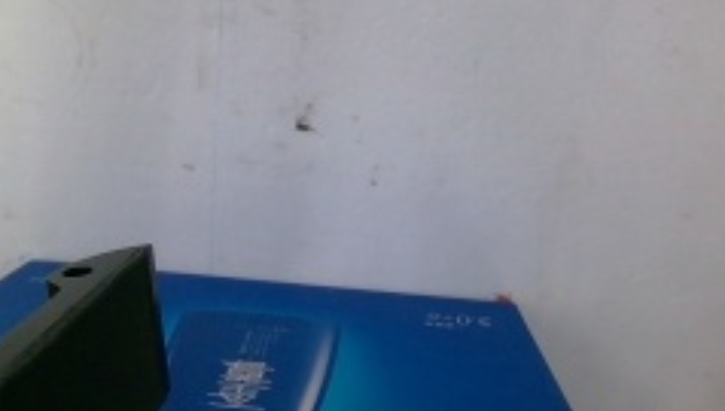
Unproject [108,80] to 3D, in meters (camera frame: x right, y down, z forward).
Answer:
(-0.116, -0.056, 0.314)

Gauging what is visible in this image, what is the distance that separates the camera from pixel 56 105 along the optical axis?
31.6 cm

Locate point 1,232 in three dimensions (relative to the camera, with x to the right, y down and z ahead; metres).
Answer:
(-0.177, 0.014, 0.333)

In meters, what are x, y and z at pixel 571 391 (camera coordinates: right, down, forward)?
(0.119, 0.106, 0.364)

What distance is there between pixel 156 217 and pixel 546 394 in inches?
7.97

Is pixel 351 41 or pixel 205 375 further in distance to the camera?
pixel 351 41

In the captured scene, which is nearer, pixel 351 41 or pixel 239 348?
pixel 239 348

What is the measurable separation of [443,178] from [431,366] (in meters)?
0.102

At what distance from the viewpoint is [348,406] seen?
0.758 feet

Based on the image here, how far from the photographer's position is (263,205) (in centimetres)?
33.1

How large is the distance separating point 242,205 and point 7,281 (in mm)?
112

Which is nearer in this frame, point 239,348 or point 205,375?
point 205,375

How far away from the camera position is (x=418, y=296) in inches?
13.43

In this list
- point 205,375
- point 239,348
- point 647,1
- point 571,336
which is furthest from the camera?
point 571,336

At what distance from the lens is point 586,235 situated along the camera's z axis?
33.9cm

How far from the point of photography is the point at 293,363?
0.259 m

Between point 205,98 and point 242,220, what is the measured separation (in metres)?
0.061

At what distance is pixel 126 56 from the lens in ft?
1.019

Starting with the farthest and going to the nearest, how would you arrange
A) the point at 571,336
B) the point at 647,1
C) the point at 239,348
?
1. the point at 571,336
2. the point at 647,1
3. the point at 239,348

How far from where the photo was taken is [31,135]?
32.0 cm

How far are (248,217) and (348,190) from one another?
0.052 meters

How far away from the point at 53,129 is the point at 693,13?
30.4 cm

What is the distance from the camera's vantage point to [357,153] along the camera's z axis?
325 mm
